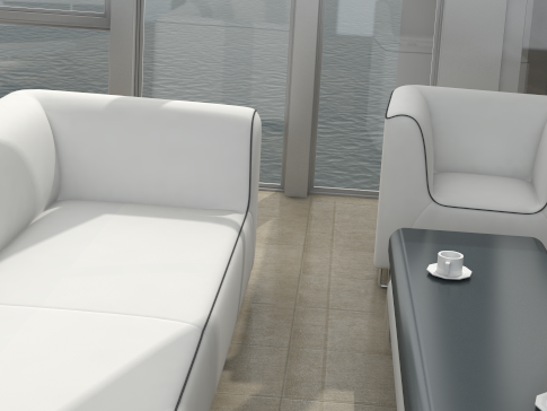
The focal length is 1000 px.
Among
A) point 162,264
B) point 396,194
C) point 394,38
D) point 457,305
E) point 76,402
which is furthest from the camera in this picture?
point 394,38

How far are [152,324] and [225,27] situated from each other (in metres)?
2.72

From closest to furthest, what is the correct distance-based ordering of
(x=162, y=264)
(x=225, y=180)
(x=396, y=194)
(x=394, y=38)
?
(x=162, y=264) < (x=225, y=180) < (x=396, y=194) < (x=394, y=38)

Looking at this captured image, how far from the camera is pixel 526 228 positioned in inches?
148

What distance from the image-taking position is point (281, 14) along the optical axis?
196 inches

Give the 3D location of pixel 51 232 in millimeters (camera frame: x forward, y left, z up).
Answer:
(3197, 698, -81)

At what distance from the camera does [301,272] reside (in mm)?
4072

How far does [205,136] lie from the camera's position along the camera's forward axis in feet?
11.7

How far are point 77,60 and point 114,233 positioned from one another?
2.14 meters

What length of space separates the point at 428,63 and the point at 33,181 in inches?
93.9

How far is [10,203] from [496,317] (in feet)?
4.86

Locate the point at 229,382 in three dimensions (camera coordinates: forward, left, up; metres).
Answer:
(3.13, 0.13, -0.54)

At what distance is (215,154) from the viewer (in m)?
3.56

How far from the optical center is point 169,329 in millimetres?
2551

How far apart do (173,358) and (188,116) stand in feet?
4.48

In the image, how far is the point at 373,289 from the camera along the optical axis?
3930 millimetres

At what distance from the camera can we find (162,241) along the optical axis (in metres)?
3.17

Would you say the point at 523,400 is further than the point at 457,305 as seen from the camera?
No

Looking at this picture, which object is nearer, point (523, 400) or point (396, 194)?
point (523, 400)

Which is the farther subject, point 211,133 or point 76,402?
point 211,133

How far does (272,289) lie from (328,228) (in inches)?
32.8

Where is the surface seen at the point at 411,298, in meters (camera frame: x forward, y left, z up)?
(2.80, -0.38, -0.26)

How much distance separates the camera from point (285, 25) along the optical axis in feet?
16.4
